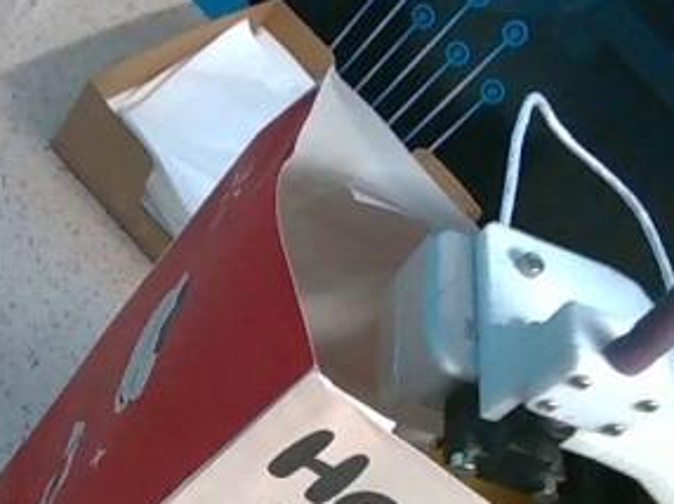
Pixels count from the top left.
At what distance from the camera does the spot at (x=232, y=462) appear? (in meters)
0.163 meters

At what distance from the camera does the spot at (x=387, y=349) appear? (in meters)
0.211 meters

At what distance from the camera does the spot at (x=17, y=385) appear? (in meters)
0.428 meters

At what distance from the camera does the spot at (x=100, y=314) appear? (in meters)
0.484 meters

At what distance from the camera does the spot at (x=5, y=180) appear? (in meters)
0.494 meters

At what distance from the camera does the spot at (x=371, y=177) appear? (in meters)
0.226 meters

